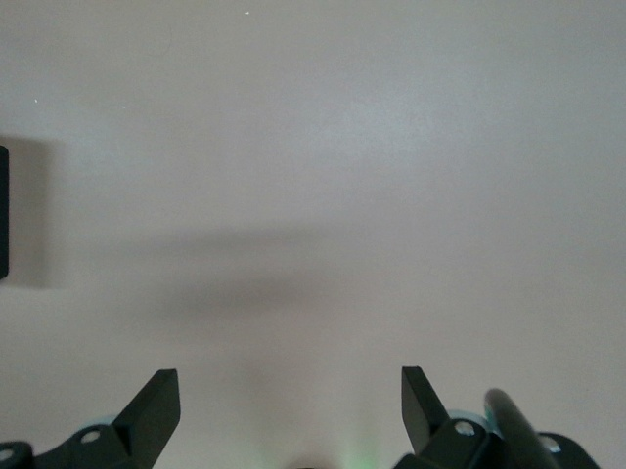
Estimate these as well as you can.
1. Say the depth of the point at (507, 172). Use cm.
60.0 cm.
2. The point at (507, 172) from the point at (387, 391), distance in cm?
I'd say 42.3 cm.
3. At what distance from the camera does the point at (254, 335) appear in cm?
About 65.8 cm from the camera.
